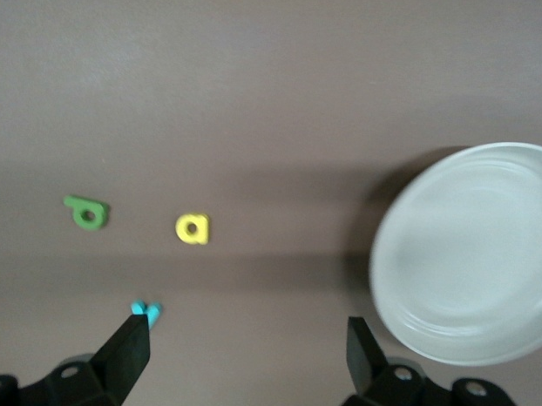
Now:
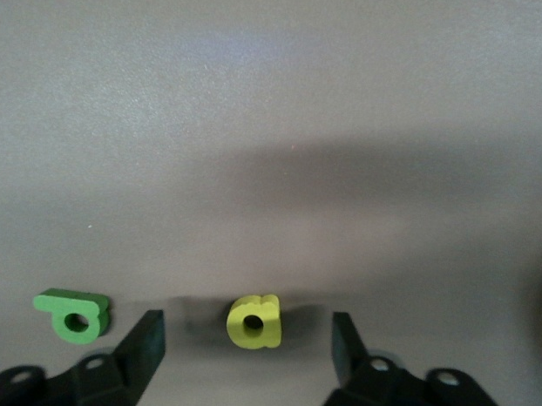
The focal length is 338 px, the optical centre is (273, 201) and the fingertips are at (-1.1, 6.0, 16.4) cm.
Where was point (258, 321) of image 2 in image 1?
[195, 227]
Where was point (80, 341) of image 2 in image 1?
[88, 227]
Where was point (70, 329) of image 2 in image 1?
[83, 219]
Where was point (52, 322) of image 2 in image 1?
[73, 213]
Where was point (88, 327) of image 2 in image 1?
[95, 219]
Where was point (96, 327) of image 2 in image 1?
[99, 219]
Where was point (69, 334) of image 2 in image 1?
[82, 223]
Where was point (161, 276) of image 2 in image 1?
[141, 195]
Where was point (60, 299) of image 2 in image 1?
[79, 200]
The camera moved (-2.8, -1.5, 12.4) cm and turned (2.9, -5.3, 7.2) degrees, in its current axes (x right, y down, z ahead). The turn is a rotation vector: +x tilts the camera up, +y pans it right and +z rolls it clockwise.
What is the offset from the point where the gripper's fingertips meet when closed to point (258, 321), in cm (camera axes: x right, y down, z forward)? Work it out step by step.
Same point in image 1: (195, 227)
Lens distortion: small
Corrected for the turn = (195, 227) rotated by (-2.9, 5.3, -7.2) degrees = (232, 251)
Disparity in y = 251 - 321 = -70 px
Pixels from centre = 251 - 201 = 50 px
Depth = (focal length * move down - pixels from centre * move ahead) / disparity = (338 * (-1.5) - 50 * 12.4) / (-70) = (-507 - 620) / (-70) = -1127 / (-70) = 16.1 cm
Right of the camera = (x - centre x) * depth / focal length = (258 - 273) * 16.1 / 338 = -0.7 cm
Down from the camera = (y - centre y) * depth / focal length = (321 - 201) * 16.1 / 338 = 5.7 cm
From the fingertips = (right, down, depth) - fingertips = (-0.7, 5.7, 16.1) - (-1.1, 6.0, 16.4) = (0.4, -0.3, -0.3) cm
Would the fingertips close on that exact spot? yes
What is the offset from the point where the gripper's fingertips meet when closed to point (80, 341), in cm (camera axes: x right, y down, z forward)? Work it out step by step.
Same point in image 1: (88, 227)
Lens distortion: small
Corrected for the turn = (88, 227) rotated by (-2.9, 5.3, -7.2) degrees = (131, 263)
Disparity in y = 263 - 341 = -78 px
Pixels from centre = 263 - 201 = 62 px
Depth = (focal length * move down - pixels from centre * move ahead) / disparity = (338 * (-1.5) - 62 * 12.4) / (-78) = (-507 - 768.8) / (-78) = -1275.8 / (-78) = 16.4 cm
Right of the camera = (x - centre x) * depth / focal length = (80 - 273) * 16.4 / 338 = -9.4 cm
Down from the camera = (y - centre y) * depth / focal length = (341 - 201) * 16.4 / 338 = 6.8 cm
From the fingertips = (right, down, depth) - fingertips = (-9.4, 6.8, 16.4) - (-1.1, 6.0, 16.4) = (-8.3, 0.8, 0.0) cm
Would the fingertips close on that exact spot? no
